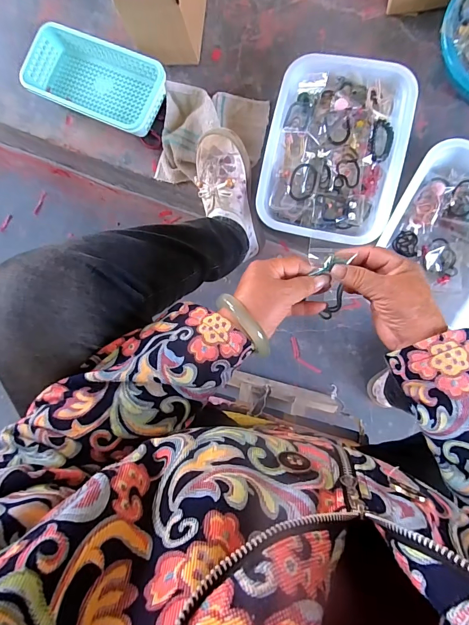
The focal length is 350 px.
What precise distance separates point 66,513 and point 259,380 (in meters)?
0.634

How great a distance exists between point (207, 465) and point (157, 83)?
2.115 ft

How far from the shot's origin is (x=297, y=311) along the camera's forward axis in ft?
1.232

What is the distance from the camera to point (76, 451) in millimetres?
285

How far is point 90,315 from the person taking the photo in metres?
0.334

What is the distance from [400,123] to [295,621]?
2.126 feet

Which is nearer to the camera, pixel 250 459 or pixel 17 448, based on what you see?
pixel 250 459

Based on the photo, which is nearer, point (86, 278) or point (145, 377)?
point (145, 377)

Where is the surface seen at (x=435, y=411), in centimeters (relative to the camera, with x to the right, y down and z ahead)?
(18.3, 9.0, 32.0)

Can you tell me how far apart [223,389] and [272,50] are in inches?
27.31

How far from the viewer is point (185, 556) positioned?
17.4 cm

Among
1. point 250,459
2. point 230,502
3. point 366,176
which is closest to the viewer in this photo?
point 230,502

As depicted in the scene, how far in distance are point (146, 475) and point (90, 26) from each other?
82.8 centimetres

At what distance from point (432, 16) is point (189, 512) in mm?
841

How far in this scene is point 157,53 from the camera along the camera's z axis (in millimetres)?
608

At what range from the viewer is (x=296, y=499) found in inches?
8.52

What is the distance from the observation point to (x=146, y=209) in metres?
0.863

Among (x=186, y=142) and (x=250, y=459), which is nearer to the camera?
(x=250, y=459)

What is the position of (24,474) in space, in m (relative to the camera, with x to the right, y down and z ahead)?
(-0.145, 0.111, 0.242)

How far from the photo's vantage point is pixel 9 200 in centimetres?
90.0

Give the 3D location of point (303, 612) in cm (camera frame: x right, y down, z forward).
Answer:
(2.6, 11.3, 13.3)

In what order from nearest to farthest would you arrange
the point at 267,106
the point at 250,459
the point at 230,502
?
1. the point at 230,502
2. the point at 250,459
3. the point at 267,106

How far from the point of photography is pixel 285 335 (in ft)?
2.680
